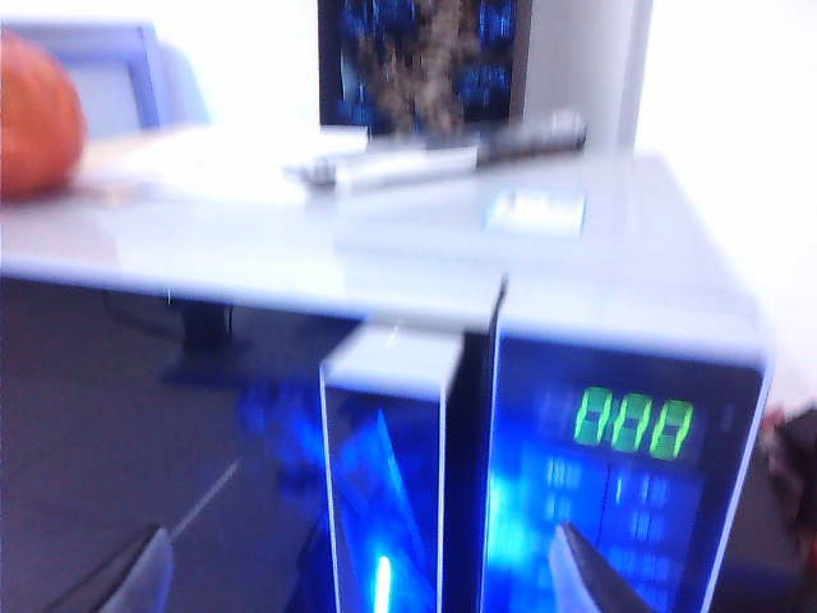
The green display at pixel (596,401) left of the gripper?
No.
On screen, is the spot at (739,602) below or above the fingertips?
Below.
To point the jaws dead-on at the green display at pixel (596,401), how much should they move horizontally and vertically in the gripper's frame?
6.3 cm right and 3.8 cm down.
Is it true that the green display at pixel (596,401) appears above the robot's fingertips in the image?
Yes.
